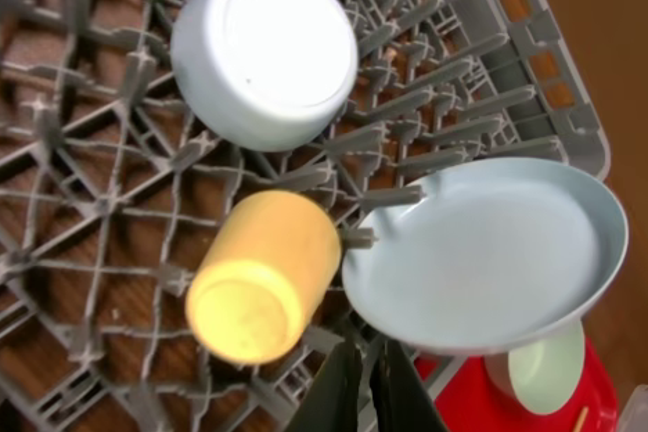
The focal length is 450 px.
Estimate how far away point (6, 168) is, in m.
0.26
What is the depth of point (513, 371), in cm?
45.8
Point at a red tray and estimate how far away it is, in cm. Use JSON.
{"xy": [495, 427], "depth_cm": 45.9}
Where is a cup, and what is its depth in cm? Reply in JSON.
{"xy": [269, 266], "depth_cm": 21.2}
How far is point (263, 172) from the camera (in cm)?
33.7
